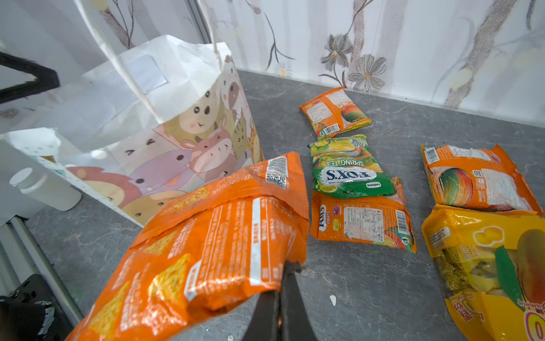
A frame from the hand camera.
The green packet @ (349, 174) has a width of 12.6 centimeters.
Comparing how far the green packet @ (349, 174) and the orange packet @ (209, 253) are from the camera, the farther is the green packet.
